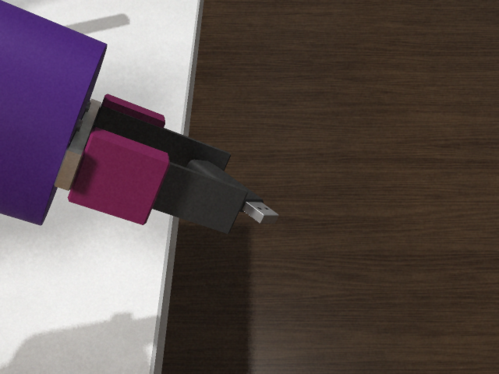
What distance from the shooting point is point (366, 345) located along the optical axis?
117.4 centimetres

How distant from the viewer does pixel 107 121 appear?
0.865ft

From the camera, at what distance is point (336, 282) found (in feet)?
4.214

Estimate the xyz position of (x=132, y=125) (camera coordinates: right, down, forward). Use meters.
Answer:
(-0.057, -0.030, 0.266)

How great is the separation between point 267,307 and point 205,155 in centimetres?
100.4

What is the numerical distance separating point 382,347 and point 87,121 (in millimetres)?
1068

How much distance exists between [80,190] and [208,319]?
1050 millimetres

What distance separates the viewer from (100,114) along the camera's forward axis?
262 mm

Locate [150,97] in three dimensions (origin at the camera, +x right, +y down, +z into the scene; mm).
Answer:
(-84, -76, 461)

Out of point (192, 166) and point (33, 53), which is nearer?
point (33, 53)

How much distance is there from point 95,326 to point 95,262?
1.79 inches

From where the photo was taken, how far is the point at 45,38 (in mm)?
206

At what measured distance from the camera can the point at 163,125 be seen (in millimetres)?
270

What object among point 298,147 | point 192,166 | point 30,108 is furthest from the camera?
point 298,147

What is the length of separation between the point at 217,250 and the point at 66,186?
1.157 metres

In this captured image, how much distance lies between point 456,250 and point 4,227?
1205mm

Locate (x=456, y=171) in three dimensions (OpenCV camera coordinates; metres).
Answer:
(0.587, -0.045, 1.543)

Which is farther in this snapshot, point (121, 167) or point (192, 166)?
point (192, 166)

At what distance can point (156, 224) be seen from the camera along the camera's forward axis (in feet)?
1.198

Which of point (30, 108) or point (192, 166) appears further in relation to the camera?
point (192, 166)

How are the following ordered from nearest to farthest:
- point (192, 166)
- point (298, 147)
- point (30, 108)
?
1. point (30, 108)
2. point (192, 166)
3. point (298, 147)

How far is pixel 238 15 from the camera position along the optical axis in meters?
2.128

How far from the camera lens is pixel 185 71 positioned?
48.7 centimetres
